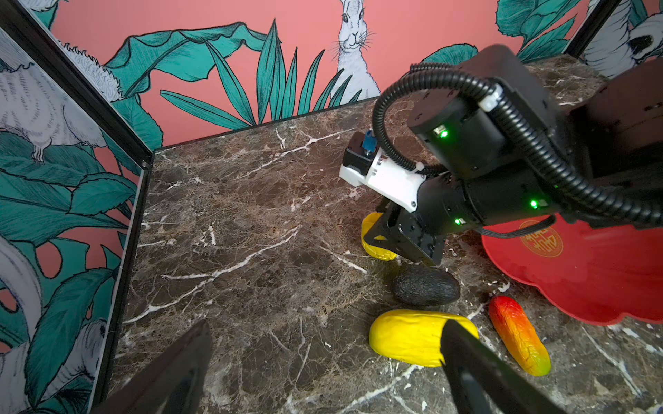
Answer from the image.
What's the approach distance from the fingertips to the slim red-orange-green fruit at (514, 328)?
[A] 242 millimetres
[B] 119 millimetres
=> [B] 119 millimetres
Is the oblong yellow fruit at (406, 332) inside 100 millimetres of the manipulator's finger tips?
[A] No
[B] Yes
=> [A] No
Left or right of the gripper: the slim red-orange-green fruit at (514, 328)?
[A] left
[B] right
=> [B] right
